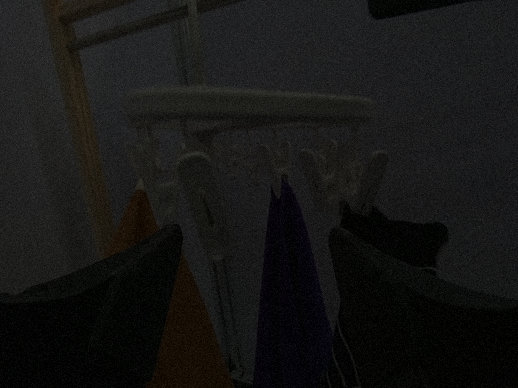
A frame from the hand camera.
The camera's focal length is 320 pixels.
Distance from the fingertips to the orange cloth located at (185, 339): 0.190 m.
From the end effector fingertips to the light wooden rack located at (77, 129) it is 0.287 m.
